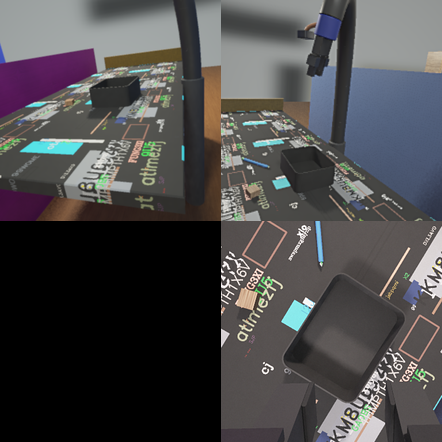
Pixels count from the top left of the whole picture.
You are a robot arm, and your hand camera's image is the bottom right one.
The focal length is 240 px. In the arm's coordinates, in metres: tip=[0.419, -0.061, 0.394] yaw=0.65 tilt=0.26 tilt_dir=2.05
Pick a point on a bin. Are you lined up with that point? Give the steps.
Bin: pixel (343, 338)
Where the gripper would land: (349, 335)
Offset right in the picture ≈ -0.011 m
Offset up in the picture ≈ -0.004 m
Picture right, in the arm's axes = (cos(yaw), sin(yaw)) = (cos(0.65), sin(0.65)) = (0.796, 0.605)
Picture up, in the arm's axes = (-sin(yaw), cos(yaw)) = (-0.605, 0.796)
Move = offset right × picture right + offset up × picture up = -0.011 × (0.796, 0.605) + (-0.004) × (-0.605, 0.796) = (-0.006, -0.010) m
New position = tip + move = (0.419, -0.061) + (-0.006, -0.010) = (0.413, -0.071) m
Length of the move = √((-0.006)² + (-0.010)²) = 0.012 m
Lined up (within 0.02 m)? 0.012 < 0.02, so yes
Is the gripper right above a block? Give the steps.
Block: pixel (248, 299)
Where the gripper would land: (349, 335)
Offset right in the picture ≈ -0.183 m
Offset up in the picture ≈ 0.071 m
Picture right, in the arm's axes = (cos(yaw), sin(yaw)) = (cos(0.65), sin(0.65)) = (0.796, 0.605)
Picture up, in the arm's axes = (-sin(yaw), cos(yaw)) = (-0.605, 0.796)
Move = offset right × picture right + offset up × picture up = -0.183 × (0.796, 0.605) + 0.071 × (-0.605, 0.796) = (-0.189, -0.054) m
New position = tip + move = (0.419, -0.061) + (-0.189, -0.054) = (0.230, -0.115) m
Length of the move = √((-0.189)² + (-0.054)²) = 0.197 m
Lined up (within 0.02 m)? 0.197 ≥ 0.02, so no
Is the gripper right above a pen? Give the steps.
Pen: pixel (318, 229)
Where the gripper would land: (349, 335)
Offset right in the picture ≈ -0.055 m
Offset up in the picture ≈ 0.203 m
Picture right, in the arm's axes = (cos(yaw), sin(yaw)) = (cos(0.65), sin(0.65)) = (0.796, 0.605)
Picture up, in the arm's axes = (-sin(yaw), cos(yaw)) = (-0.605, 0.796)
Move = offset right × picture right + offset up × picture up = -0.055 × (0.796, 0.605) + 0.203 × (-0.605, 0.796) = (-0.167, 0.128) m
New position = tip + move = (0.419, -0.061) + (-0.167, 0.128) = (0.252, 0.067) m
Length of the move = √((-0.167)² + 0.128²) = 0.210 m
Lined up (within 0.02 m)? 0.210 ≥ 0.02, so no
